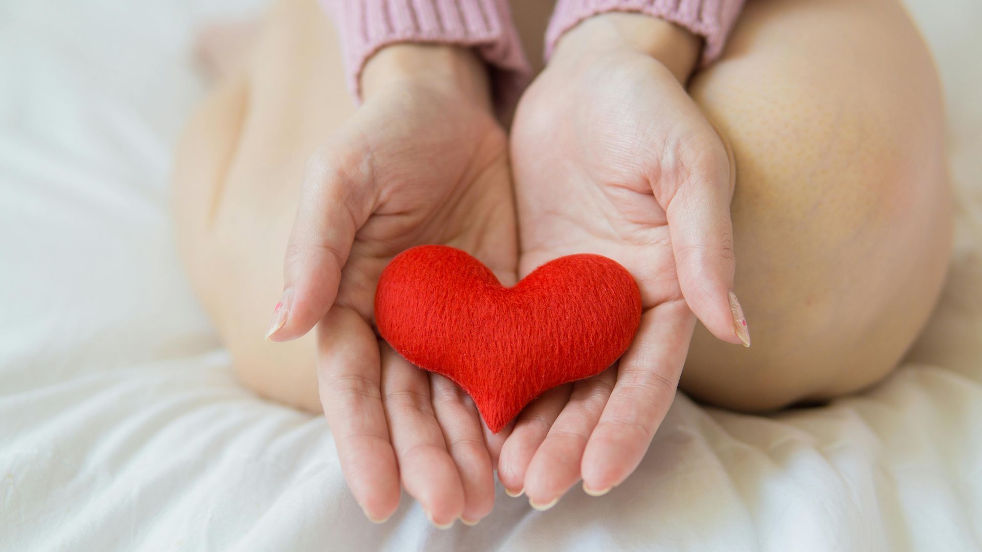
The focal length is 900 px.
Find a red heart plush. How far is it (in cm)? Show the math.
Location: (507, 322)
Endpoints: (375, 316), (637, 330)
Apparent size = sqrt((637 - 375)^2 + (330 - 316)^2) = 262 px
Real size ≈ 9.3 cm
Distance from the camera = focal length * real size / apparent size = 900 * 9.3 / 262 = 31.9 cm
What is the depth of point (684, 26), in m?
0.418
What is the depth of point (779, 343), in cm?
37.4
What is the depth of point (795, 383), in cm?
38.7
